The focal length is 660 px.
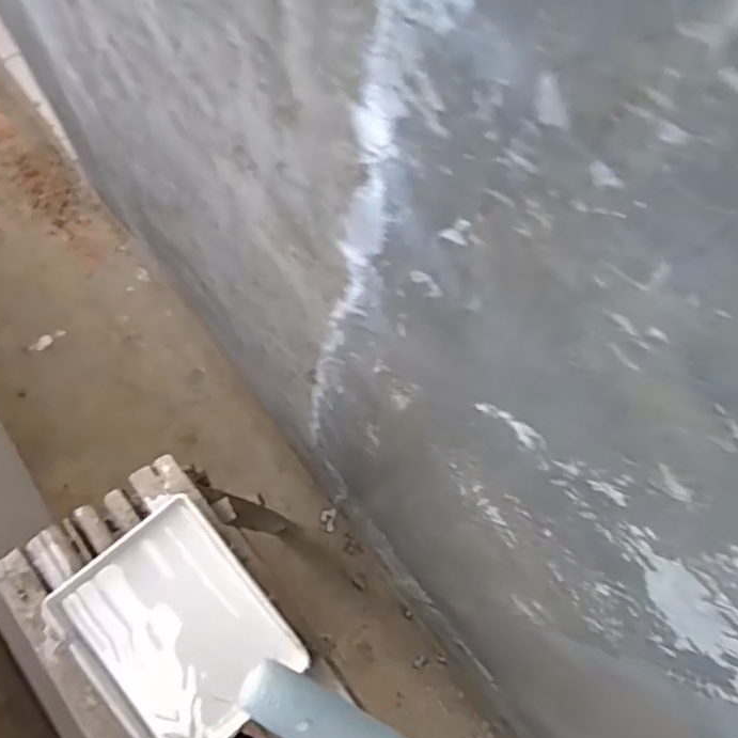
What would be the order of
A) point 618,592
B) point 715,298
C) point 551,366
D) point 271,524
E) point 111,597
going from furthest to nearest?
point 271,524
point 111,597
point 618,592
point 551,366
point 715,298

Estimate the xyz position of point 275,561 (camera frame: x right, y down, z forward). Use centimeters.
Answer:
(-32.4, 65.9, 220.1)

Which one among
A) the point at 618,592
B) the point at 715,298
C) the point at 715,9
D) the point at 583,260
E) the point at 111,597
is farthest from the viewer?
the point at 111,597

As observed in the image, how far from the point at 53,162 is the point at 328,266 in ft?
7.61

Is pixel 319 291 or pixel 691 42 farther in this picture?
pixel 319 291

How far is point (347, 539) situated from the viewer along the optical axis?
2.20 meters

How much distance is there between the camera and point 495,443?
61.4 centimetres

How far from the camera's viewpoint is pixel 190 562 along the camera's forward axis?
1.06 metres

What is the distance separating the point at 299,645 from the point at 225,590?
0.494 ft

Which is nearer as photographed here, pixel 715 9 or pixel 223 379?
pixel 715 9

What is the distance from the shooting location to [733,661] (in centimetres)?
47.6

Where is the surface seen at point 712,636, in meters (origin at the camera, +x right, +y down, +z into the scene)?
(0.241, 0.189, 0.478)

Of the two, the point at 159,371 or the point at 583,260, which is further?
the point at 159,371

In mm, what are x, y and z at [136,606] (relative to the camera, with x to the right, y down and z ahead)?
(-385, 391, 1037)

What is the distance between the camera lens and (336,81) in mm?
451

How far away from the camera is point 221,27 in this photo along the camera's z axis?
1.857 ft

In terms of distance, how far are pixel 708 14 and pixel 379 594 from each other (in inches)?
83.33

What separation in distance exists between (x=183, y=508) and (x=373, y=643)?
4.229 ft

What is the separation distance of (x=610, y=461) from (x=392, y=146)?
9.93 inches

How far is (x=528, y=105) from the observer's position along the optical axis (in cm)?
30.9

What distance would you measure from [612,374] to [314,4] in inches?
11.09

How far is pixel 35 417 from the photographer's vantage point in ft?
7.28

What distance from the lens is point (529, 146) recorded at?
326mm
